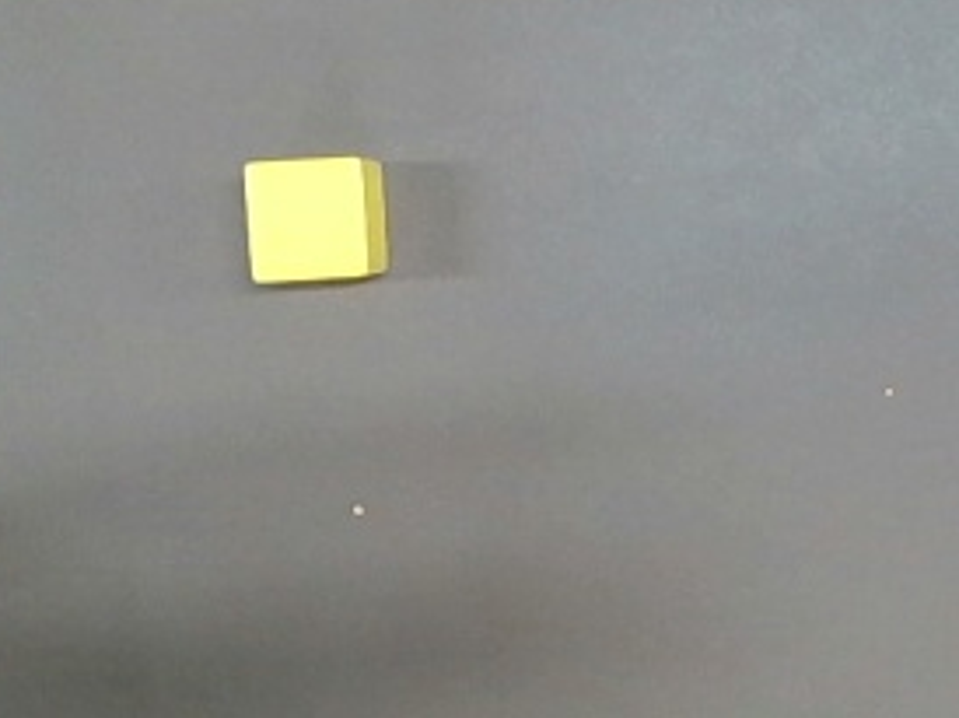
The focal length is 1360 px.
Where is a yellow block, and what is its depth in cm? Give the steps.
Pixel: (316, 208)
Edges: (250, 220), (383, 220)
Span in the image = 383 - 250 = 133 px
Physical span ≈ 5.5 cm
Depth = focal length · physical span / span in the image = 1360 · 5.5 / 133 = 56.2 cm
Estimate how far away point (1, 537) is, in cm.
62.3
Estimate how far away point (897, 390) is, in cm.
60.9
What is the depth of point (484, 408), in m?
0.614
